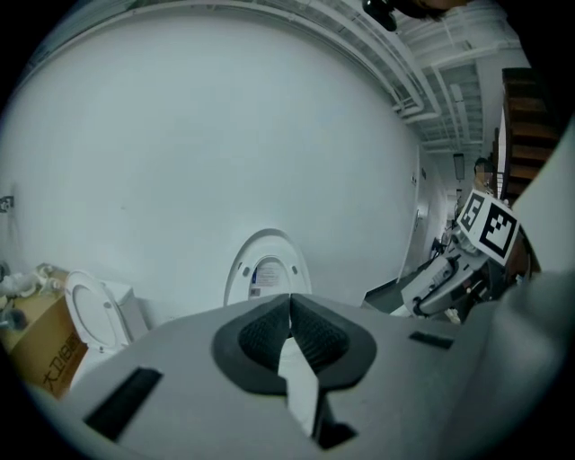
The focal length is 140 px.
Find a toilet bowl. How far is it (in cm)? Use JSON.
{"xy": [268, 266], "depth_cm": 61.5}
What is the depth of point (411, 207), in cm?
137.6
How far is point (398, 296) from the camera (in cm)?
126.7
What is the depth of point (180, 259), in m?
0.52
